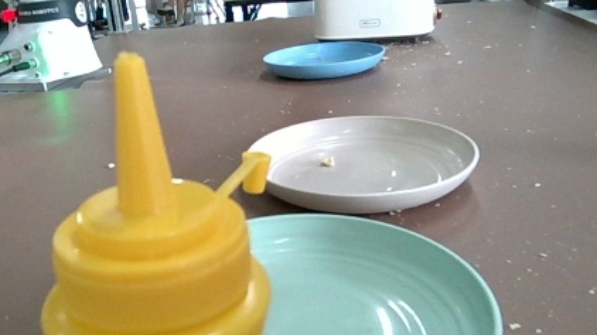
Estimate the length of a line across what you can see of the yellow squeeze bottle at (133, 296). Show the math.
True size ≈ 3.7 cm
Endpoints: (55, 285), (265, 317)
Size in pixels = sqrt((265 - 55)^2 + (317 - 285)^2) = 212 px
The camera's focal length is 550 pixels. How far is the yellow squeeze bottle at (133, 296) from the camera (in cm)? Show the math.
Depth = focal length * true size / size in pixels = 550 * 3.7 / 212 = 9.6 cm
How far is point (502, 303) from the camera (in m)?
0.312
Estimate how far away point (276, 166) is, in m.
0.511
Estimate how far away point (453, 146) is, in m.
0.487
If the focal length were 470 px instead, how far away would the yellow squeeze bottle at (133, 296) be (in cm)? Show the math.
Depth = focal length * true size / size in pixels = 470 * 3.7 / 212 = 8.2 cm
